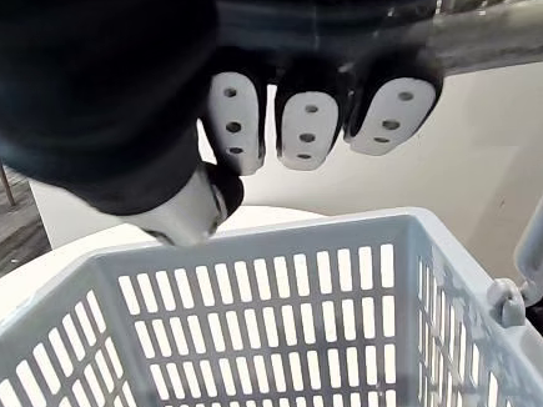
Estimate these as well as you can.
what depth is the handle at pixel <537, 24> at
(Unit: cm) A rough figure will do.

7 centimetres

what depth is the point at <392, 114> at
(Unit: cm) A rough figure will do.

8 centimetres

what depth is the point at <396, 360> at
(Unit: cm) A rough figure will do.

29 centimetres

